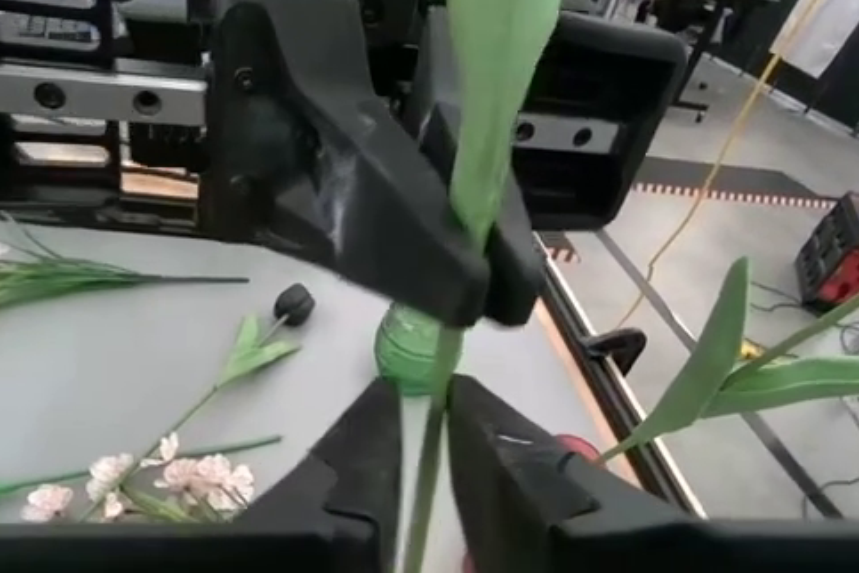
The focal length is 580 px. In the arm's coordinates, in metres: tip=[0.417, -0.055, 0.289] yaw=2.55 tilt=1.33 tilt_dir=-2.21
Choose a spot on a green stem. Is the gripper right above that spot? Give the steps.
Green stem: at (842, 312)
Spot straight below the gripper: (424, 402)
Gap right in the image ≈ 0.168 m
Gap up in the image ≈ 0.091 m
Image right, in the arm's axes = (cos(yaw), sin(yaw)) = (cos(2.55), sin(2.55)) = (-0.830, 0.558)
Image up, in the arm's axes = (-sin(yaw), cos(yaw)) = (-0.558, -0.830)
Move = gap right · image right + gap up · image up = 0.168 · (-0.830, 0.558) + 0.091 · (-0.558, -0.830) = (-0.190, 0.018) m
Target = tip + move = (0.417, -0.055) + (-0.190, 0.018) = (0.227, -0.037) m
Length of the move = √((-0.190)² + 0.018²) = 0.191 m
Lined up (within 0.02 m)? 0.191 ≥ 0.02, so no
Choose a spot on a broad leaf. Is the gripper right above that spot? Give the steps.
Broad leaf: at (710, 363)
Spot straight below the gripper: (424, 402)
Gap right in the image ≈ 0.146 m
Gap up in the image ≈ 0.104 m
Image right, in the arm's axes = (cos(yaw), sin(yaw)) = (cos(2.55), sin(2.55)) = (-0.830, 0.558)
Image up, in the arm's axes = (-sin(yaw), cos(yaw)) = (-0.558, -0.830)
Move = gap right · image right + gap up · image up = 0.146 · (-0.830, 0.558) + 0.104 · (-0.558, -0.830) = (-0.179, -0.005) m
Target = tip + move = (0.417, -0.055) + (-0.179, -0.005) = (0.238, -0.060) m
Length of the move = √((-0.179)² + (-0.005)²) = 0.179 m
Lined up (within 0.02 m)? 0.179 ≥ 0.02, so no
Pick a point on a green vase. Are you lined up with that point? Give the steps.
Green vase: at (409, 330)
Spot straight below the gripper: (424, 402)
Gap right in the image ≈ 0.063 m, after correcting for the viewing angle (in raw pixels, the point is left of the landing spot)
Gap up in the image ≈ 0.298 m
Image right, in the arm's axes = (cos(yaw), sin(yaw)) = (cos(2.55), sin(2.55)) = (-0.830, 0.558)
Image up, in the arm's axes = (-sin(yaw), cos(yaw)) = (-0.558, -0.830)
Move = gap right · image right + gap up · image up = 0.063 · (-0.830, 0.558) + 0.298 · (-0.558, -0.830) = (-0.219, -0.212) m
Target = tip + move = (0.417, -0.055) + (-0.219, -0.212) = (0.198, -0.267) m
Length of the move = √((-0.219)² + (-0.212)²) = 0.305 m
Lined up (within 0.02 m)? 0.305 ≥ 0.02, so no
